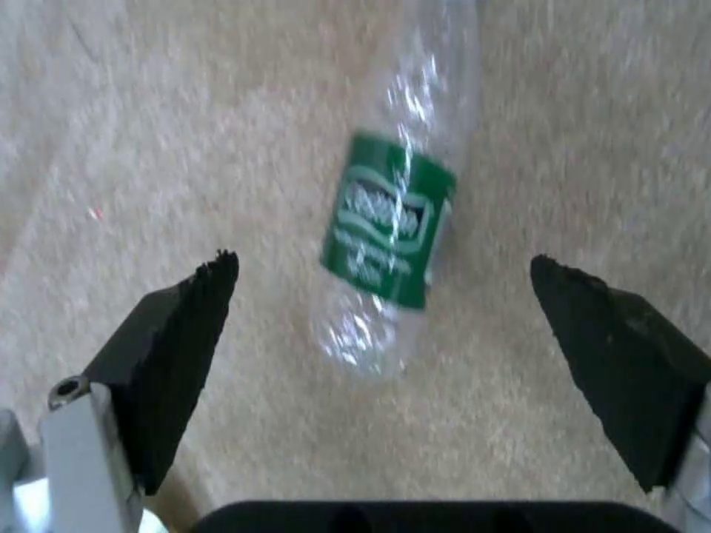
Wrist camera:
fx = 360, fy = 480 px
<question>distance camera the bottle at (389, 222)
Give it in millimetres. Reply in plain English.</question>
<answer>From where the picture was taken, the bottle at (389, 222) is about 172 mm away.</answer>
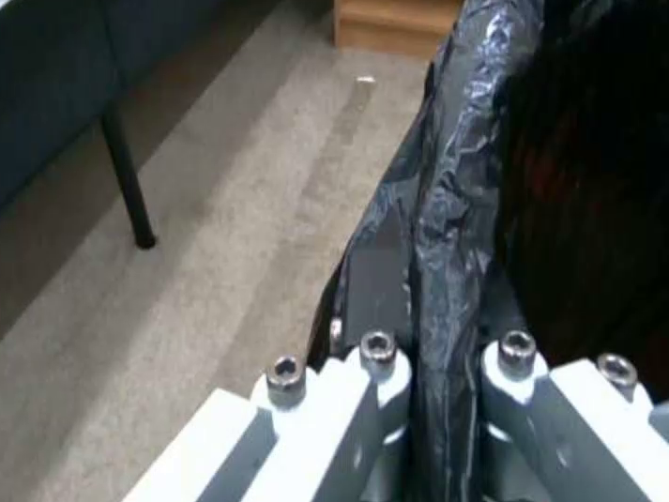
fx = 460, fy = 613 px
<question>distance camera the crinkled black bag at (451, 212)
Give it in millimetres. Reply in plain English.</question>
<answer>From where the picture was taken, the crinkled black bag at (451, 212) is about 99 mm away.</answer>
